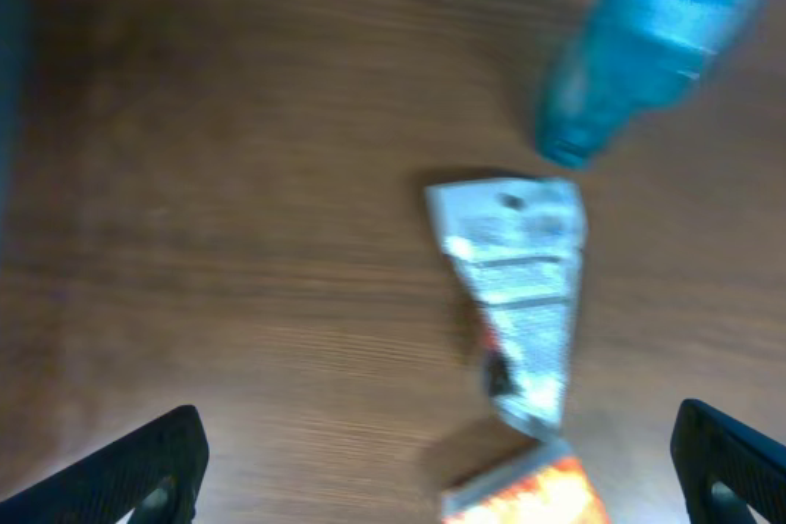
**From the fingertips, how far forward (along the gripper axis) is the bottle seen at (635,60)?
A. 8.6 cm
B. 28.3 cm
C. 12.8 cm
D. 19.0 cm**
A

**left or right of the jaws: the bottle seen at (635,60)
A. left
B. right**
B

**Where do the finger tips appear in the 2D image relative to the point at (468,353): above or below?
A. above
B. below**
B

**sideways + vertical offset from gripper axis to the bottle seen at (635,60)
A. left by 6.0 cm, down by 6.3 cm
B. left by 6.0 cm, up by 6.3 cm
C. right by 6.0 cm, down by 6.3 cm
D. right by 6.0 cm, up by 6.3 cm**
D

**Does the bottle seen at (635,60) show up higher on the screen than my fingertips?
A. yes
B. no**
A

